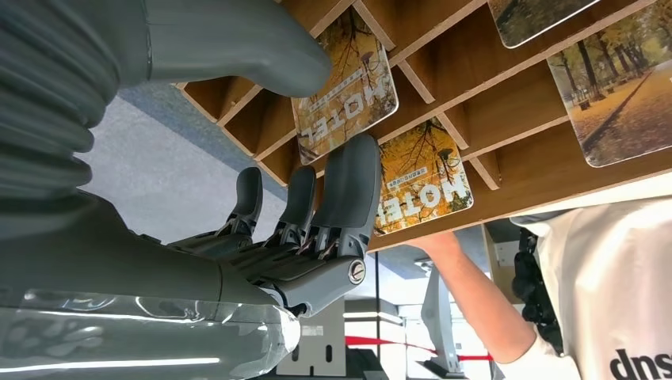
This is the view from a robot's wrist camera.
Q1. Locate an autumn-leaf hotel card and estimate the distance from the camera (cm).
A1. (x=423, y=178), 12.8cm

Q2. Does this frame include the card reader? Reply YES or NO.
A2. NO

